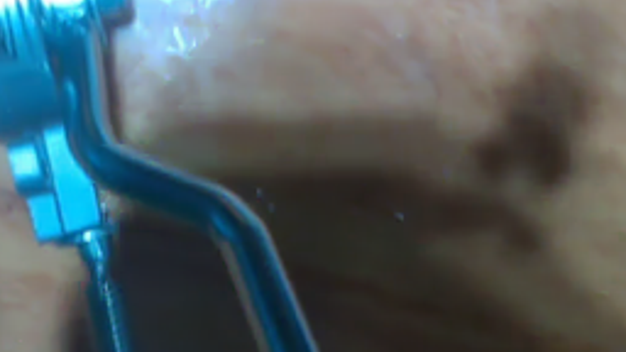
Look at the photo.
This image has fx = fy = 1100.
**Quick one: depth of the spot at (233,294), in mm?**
The depth is 380 millimeters.

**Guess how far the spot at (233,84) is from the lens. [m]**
Approximately 0.367 meters.

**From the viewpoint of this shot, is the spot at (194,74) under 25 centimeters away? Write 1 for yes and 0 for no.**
0

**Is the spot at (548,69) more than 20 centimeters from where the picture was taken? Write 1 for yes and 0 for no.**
1

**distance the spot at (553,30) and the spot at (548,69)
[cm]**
Just about 1.3 centimeters.

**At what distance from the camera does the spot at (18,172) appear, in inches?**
The spot at (18,172) sits about 12.8 inches away.

